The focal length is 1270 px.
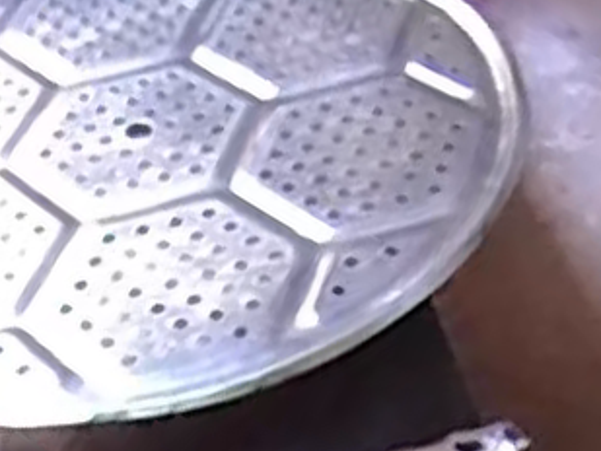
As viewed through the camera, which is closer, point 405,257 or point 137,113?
point 405,257

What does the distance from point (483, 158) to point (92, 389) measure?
0.793ft

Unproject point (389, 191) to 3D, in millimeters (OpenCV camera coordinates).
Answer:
(47, -18, 673)

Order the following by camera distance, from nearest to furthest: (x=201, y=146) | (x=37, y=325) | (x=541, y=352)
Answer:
(x=37, y=325) → (x=201, y=146) → (x=541, y=352)

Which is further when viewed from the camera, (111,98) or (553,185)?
(553,185)

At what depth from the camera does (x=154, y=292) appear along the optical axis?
0.635 m

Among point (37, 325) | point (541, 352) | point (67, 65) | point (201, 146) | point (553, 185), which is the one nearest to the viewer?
point (37, 325)

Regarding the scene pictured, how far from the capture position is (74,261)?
666 millimetres

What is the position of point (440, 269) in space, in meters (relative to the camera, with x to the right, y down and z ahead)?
(0.068, 0.021, 0.616)

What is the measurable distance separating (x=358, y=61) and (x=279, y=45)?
0.184 feet

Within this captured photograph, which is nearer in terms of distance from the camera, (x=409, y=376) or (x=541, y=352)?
(x=409, y=376)

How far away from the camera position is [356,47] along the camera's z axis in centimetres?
77.0

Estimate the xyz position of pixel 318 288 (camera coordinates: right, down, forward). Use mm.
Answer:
(9, 31, 625)

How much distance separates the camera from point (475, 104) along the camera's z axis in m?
0.718

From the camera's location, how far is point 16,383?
0.599 m

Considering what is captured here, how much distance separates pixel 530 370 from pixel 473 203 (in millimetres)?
1005

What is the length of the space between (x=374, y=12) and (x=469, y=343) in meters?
0.895

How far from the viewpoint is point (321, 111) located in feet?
2.388

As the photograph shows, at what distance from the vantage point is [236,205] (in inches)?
26.66

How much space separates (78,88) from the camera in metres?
0.771

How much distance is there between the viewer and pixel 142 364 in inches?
23.63

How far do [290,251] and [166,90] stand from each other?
6.53 inches

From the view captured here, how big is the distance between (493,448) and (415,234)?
11.7 cm
